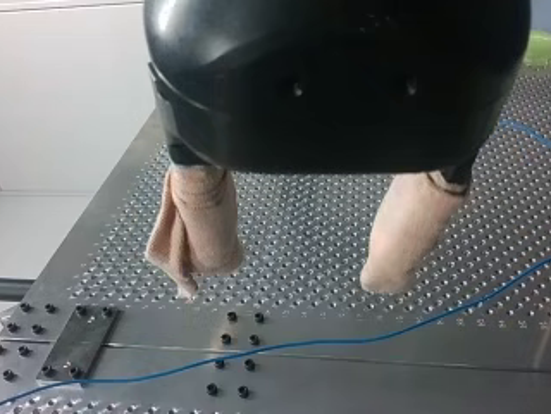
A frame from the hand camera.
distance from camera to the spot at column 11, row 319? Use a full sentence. The spot at column 11, row 319 lies at roughly 0.591 metres from the camera.
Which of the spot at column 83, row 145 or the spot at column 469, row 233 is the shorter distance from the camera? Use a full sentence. Of the spot at column 469, row 233 and the spot at column 83, row 145, the one nearer the lens is the spot at column 469, row 233.
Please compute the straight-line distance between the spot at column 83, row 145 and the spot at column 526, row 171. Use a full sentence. The real-world distance between the spot at column 83, row 145 and the spot at column 526, row 171 is approximately 1.555 metres.
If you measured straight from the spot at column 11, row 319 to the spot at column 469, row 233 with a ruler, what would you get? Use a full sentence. A string stretched from the spot at column 11, row 319 to the spot at column 469, row 233 would measure 0.547 metres.
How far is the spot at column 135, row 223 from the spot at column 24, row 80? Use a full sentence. The vector from the spot at column 135, row 223 to the spot at column 24, row 80 has a length of 1.289 metres.
